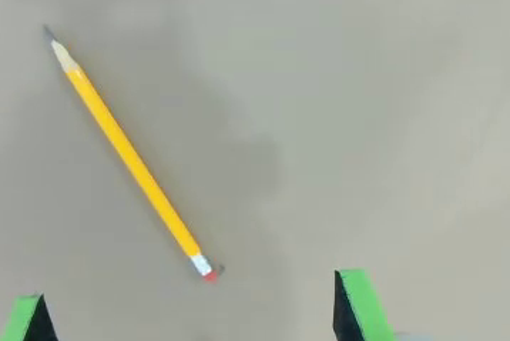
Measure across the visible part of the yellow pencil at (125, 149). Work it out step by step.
True span ≈ 16.5 cm
Edges: (44, 28), (213, 280)
Apparent span = √((213 - 44)² + (280 - 28)²) = 303 px
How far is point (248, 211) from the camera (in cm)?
28.2
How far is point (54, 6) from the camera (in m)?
0.251
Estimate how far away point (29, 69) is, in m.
0.257
